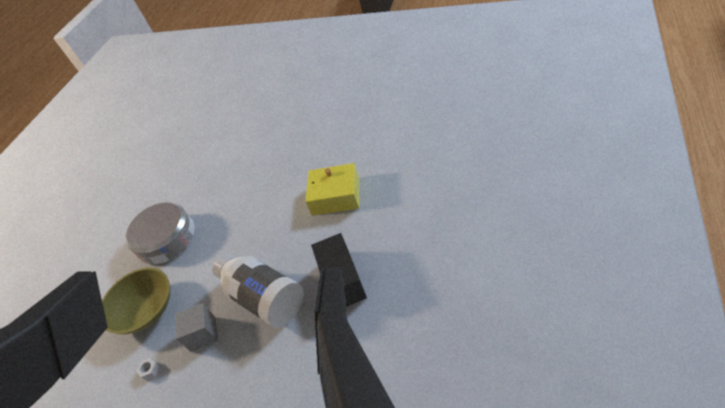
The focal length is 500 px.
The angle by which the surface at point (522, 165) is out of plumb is 90 deg.
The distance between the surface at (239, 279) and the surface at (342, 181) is 0.184 meters.
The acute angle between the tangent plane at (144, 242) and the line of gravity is 90 deg.
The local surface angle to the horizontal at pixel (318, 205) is 90 deg.
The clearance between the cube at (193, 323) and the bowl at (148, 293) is 0.027 meters.
